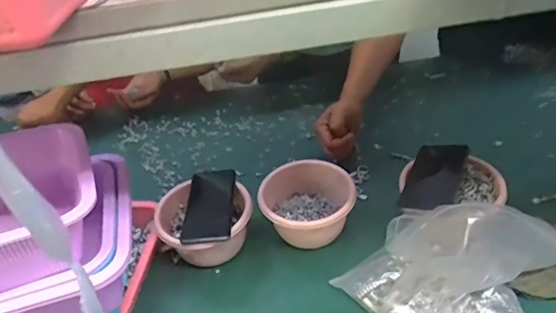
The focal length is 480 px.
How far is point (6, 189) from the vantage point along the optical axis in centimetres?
25.7

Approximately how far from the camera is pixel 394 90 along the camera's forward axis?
38.03 inches

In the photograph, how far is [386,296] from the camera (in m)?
0.643

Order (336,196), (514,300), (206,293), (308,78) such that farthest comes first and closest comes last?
(308,78), (336,196), (206,293), (514,300)

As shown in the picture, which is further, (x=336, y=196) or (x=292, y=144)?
(x=292, y=144)

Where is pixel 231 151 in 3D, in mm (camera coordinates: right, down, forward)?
(-95, -10, 965)

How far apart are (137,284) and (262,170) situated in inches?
13.55

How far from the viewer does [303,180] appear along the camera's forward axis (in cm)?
78.5

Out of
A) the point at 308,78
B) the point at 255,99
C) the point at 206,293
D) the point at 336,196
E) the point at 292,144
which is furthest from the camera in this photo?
the point at 255,99

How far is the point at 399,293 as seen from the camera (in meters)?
0.637

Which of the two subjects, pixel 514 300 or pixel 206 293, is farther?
pixel 206 293

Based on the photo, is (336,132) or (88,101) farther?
(88,101)

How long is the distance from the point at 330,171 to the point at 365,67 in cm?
19.8

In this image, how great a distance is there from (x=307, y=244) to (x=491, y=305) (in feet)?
0.870

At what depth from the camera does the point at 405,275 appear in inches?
24.96

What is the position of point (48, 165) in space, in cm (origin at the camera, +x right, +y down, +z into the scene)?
(-28.4, 1.2, 58.9)

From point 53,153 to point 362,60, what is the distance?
0.514 m

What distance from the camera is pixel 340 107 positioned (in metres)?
0.822

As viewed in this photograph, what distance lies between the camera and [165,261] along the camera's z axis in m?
0.766

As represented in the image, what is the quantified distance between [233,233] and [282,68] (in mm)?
509

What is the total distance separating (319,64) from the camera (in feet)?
3.343

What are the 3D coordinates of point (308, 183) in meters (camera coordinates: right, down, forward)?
(0.050, 0.044, 0.785)

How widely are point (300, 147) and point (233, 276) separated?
0.313 meters
